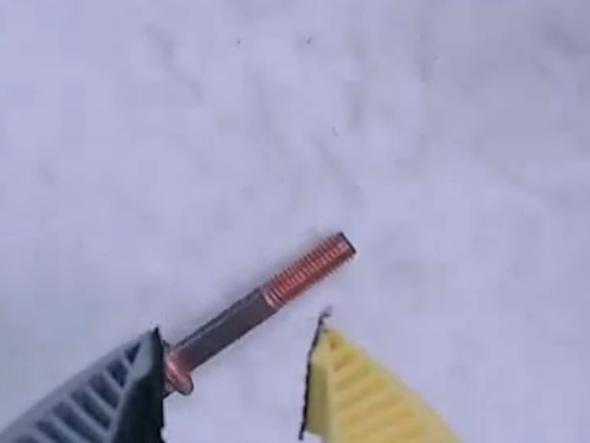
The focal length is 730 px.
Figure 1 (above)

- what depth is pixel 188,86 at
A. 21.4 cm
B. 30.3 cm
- A. 21.4 cm
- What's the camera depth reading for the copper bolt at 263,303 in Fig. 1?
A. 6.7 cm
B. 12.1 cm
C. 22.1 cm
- C. 22.1 cm
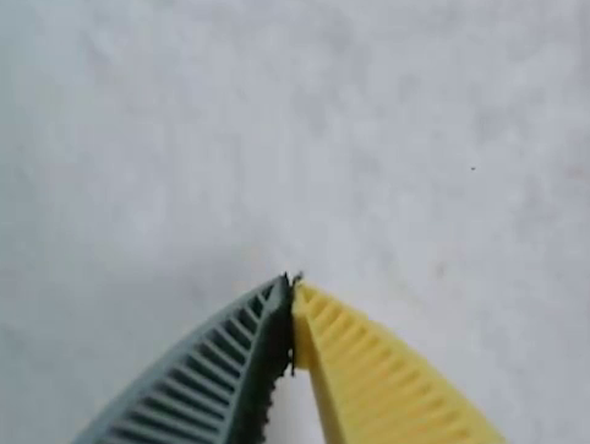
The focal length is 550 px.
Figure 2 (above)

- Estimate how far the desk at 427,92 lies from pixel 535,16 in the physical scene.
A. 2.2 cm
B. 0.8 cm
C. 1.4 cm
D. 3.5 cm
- D. 3.5 cm
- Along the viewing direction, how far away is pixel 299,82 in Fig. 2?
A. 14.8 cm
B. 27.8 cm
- A. 14.8 cm
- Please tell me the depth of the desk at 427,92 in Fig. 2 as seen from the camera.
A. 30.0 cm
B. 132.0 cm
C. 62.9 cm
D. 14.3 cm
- D. 14.3 cm
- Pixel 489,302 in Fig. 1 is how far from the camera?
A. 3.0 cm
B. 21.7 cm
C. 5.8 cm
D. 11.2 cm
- B. 21.7 cm
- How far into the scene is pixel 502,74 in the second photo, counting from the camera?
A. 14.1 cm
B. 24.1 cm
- A. 14.1 cm
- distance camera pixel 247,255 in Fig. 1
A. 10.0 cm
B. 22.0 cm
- B. 22.0 cm
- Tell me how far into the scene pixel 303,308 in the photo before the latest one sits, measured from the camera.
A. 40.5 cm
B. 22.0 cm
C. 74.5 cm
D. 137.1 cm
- B. 22.0 cm
